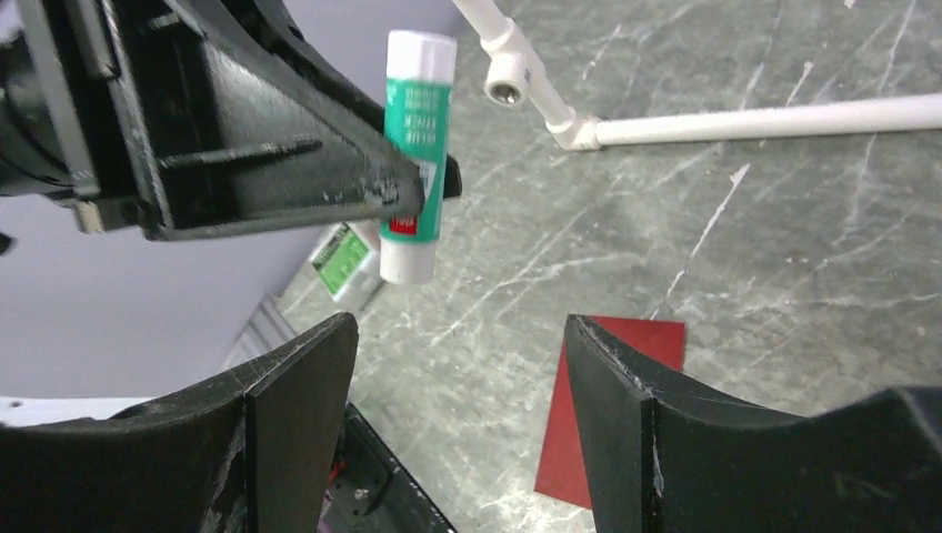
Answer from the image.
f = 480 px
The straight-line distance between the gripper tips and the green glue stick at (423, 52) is 7.9 centimeters.
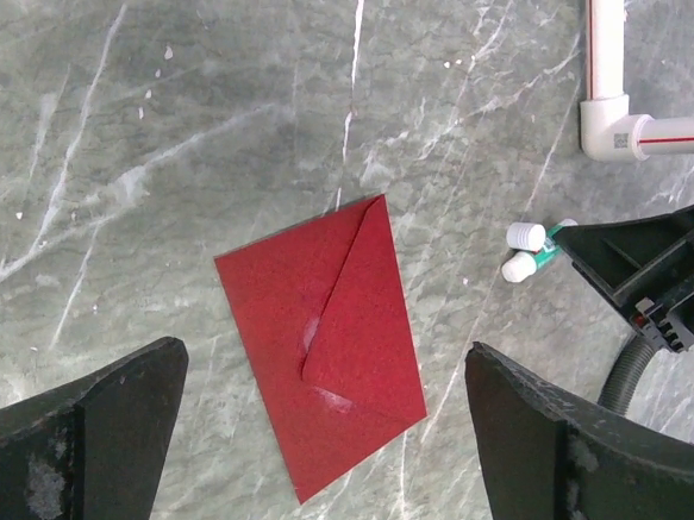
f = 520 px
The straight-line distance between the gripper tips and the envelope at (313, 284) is 14.7 centimeters.
